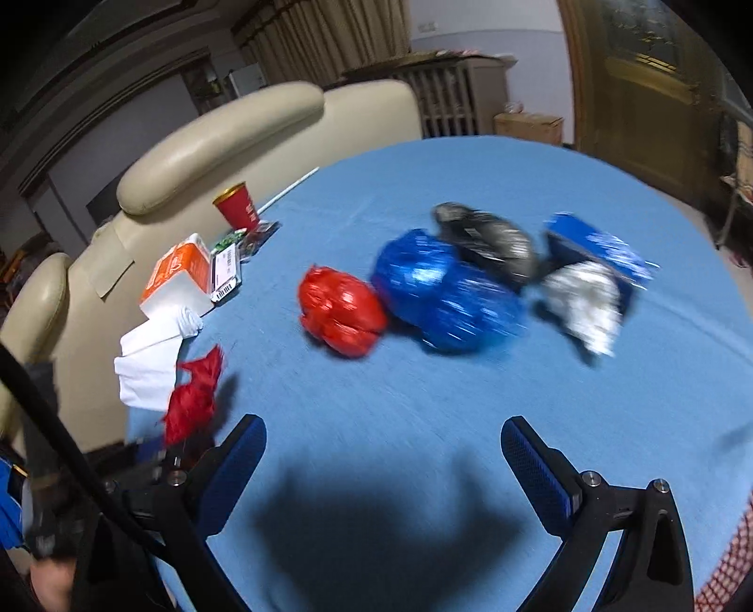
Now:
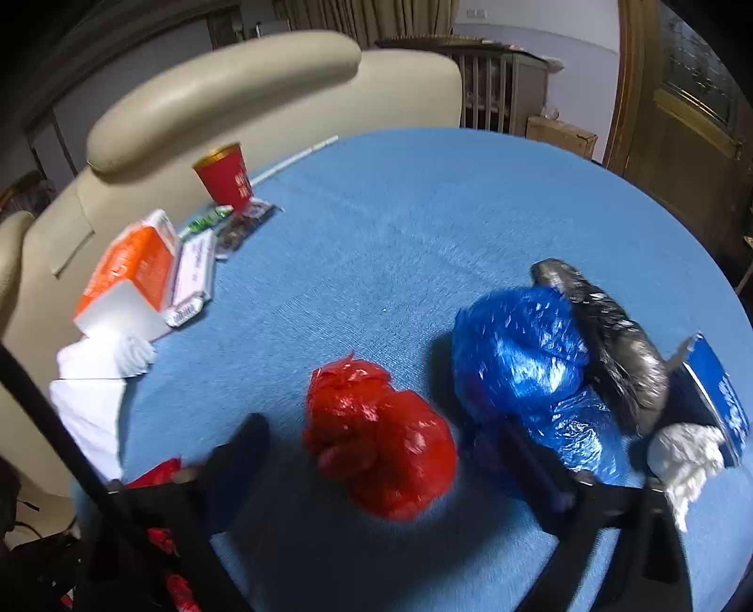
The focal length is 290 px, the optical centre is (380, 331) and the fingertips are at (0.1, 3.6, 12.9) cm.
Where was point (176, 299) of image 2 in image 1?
[217, 286]
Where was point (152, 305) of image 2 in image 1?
[201, 288]
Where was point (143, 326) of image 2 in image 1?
[193, 305]
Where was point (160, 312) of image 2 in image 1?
[206, 294]
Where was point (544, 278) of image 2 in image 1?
[440, 216]
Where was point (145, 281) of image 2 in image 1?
[195, 273]
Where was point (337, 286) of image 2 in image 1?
[320, 257]
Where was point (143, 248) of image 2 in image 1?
[190, 254]
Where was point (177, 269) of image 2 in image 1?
[213, 270]
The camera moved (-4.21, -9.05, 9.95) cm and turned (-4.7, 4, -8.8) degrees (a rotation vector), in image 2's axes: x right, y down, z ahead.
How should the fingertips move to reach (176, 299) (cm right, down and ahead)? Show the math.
In image 1: (217, 286)
Lens distortion: too large to triangulate
Depth ≈ 20.7 cm
Right of the camera ≈ -17.9 cm
Down from the camera ≈ -2.8 cm
Offset = (right, down, depth) - fingertips = (-17.9, -2.8, 20.7) - (0.1, 3.6, 12.9) = (-18.0, -6.4, 7.8) cm
Is that point where the fingertips would close? no
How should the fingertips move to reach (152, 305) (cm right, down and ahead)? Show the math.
In image 1: (201, 288)
Lens distortion: too large to triangulate
Depth ≈ 18.2 cm
Right of the camera ≈ -18.7 cm
Down from the camera ≈ -2.2 cm
Offset = (right, down, depth) - fingertips = (-18.7, -2.2, 18.2) - (0.1, 3.6, 12.9) = (-18.8, -5.8, 5.3) cm
Is that point where the fingertips would close? no
